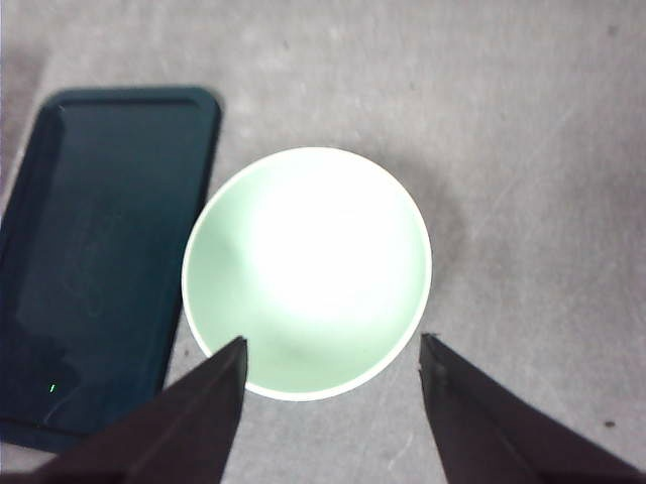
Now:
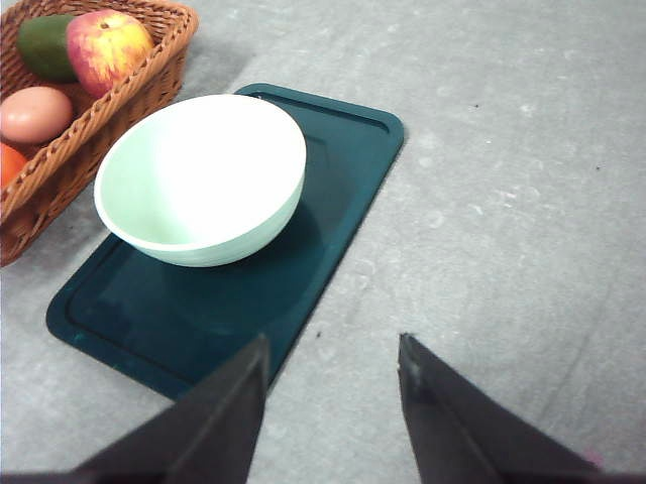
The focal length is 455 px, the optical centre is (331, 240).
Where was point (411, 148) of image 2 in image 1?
[230, 119]
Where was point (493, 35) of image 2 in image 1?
out of view
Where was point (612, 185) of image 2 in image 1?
[427, 101]
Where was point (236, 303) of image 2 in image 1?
[104, 347]
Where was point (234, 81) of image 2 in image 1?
[37, 93]
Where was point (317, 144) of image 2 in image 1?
[136, 151]
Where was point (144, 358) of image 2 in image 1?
[41, 425]
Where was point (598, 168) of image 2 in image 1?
[412, 86]
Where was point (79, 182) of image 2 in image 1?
out of view
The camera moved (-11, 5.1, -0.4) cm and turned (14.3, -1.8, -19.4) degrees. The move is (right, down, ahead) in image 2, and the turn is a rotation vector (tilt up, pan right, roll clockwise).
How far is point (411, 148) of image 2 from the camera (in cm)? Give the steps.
Same point in image 1: (230, 119)
Lens distortion: small
With the camera's turn undone = (230, 119) rotated by (-14.3, 1.8, 19.4) degrees = (274, 211)
Shift in x = 274 - 411 = -137 px
Pixels from centre = 274 - 331 = -57 px
Depth = (focal length · move right - pixels from centre · move ahead) / shift = (455 · (-11) - (-57) · (-0.4)) / (-137) = (-5005 - 22.8) / (-137) = -5027.8 / (-137) = 36.7 cm
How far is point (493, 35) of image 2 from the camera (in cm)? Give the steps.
Same point in image 1: out of view, so can't triangulate
Depth by eye ≈ 44.2 cm
